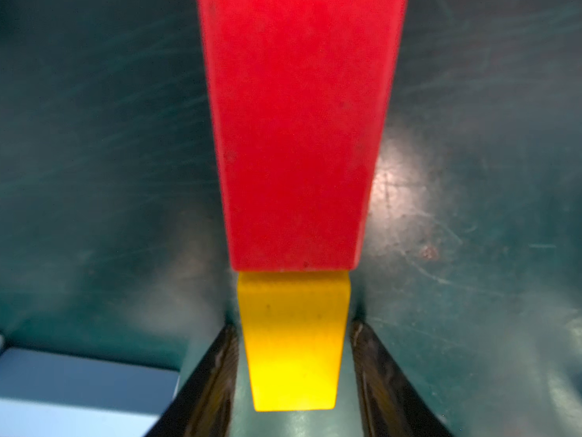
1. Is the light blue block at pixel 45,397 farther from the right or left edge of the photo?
Right.
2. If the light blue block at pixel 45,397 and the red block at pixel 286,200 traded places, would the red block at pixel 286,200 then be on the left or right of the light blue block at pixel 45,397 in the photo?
Left.
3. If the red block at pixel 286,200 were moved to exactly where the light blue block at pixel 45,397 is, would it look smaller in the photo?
Yes.
